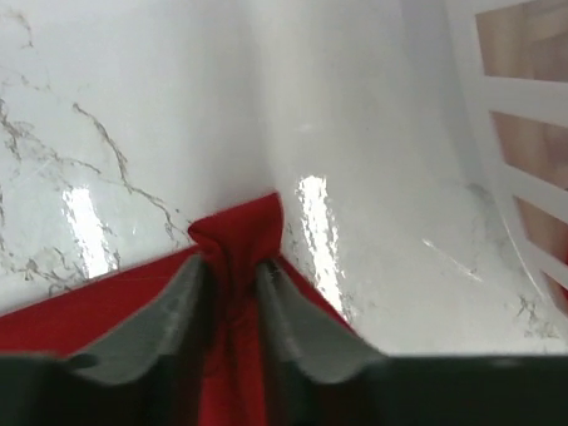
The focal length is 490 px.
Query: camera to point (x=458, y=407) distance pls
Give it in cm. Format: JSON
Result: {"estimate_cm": 3.4}
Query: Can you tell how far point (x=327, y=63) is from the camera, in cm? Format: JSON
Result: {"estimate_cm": 14.2}
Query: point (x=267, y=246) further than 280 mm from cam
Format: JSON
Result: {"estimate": false}
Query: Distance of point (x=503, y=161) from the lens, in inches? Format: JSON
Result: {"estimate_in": 6.0}
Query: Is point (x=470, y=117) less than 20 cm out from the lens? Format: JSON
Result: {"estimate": true}
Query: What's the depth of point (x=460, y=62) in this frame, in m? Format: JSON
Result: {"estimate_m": 0.145}
